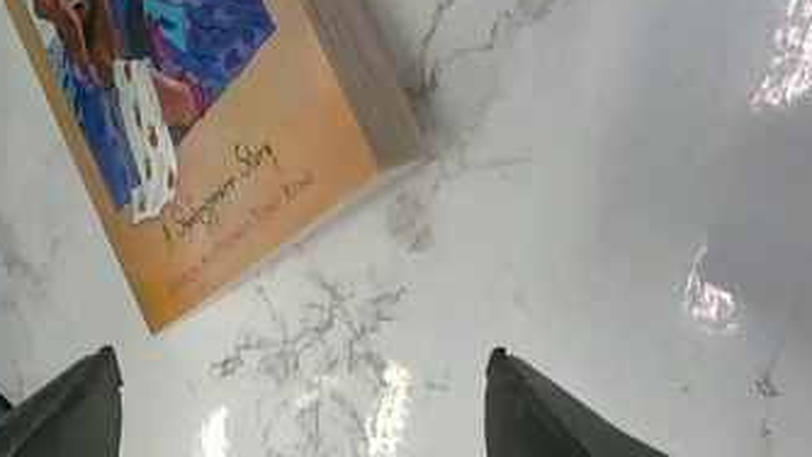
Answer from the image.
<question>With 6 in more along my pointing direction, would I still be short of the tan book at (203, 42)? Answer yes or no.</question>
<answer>no</answer>
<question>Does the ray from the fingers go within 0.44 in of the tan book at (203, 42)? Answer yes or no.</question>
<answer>no</answer>
